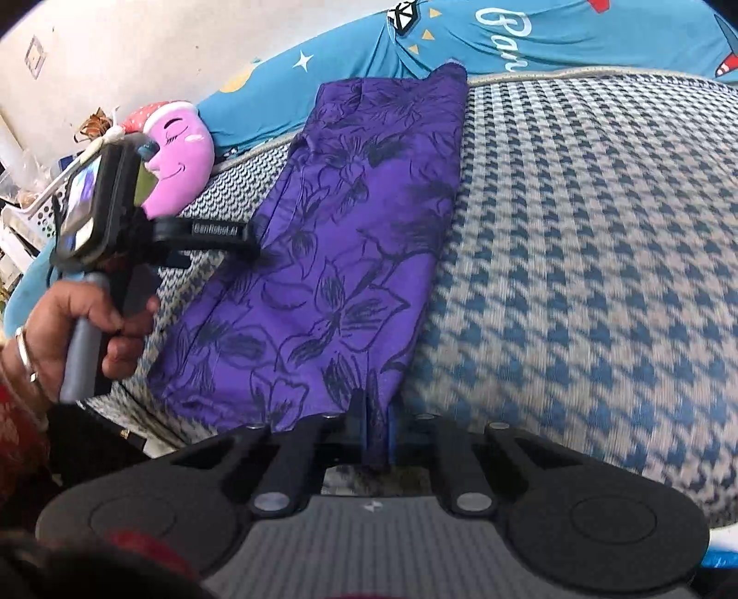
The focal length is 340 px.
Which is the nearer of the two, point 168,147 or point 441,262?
point 441,262

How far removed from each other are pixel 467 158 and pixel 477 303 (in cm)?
18.6

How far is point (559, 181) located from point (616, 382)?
0.594ft

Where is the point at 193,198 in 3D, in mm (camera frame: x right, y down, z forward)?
(-354, -241, 588)

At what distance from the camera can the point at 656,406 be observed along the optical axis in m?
0.117

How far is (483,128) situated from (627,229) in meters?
0.218

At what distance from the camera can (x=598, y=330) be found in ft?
0.506

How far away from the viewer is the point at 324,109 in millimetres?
391

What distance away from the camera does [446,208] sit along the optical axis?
24.6 centimetres

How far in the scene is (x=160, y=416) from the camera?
27.9cm

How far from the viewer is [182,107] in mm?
572

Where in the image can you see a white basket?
(32, 208)

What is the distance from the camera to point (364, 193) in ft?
0.945

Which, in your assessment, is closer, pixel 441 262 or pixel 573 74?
pixel 441 262

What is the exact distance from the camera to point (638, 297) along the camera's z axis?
0.153 m

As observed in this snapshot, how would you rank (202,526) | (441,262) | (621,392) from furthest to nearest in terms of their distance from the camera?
(441,262) > (621,392) > (202,526)

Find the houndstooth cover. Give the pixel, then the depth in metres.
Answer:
(600, 258), 0.180 metres

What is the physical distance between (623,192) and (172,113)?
2.648ft

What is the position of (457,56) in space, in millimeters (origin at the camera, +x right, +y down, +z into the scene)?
(137, -420, 417)
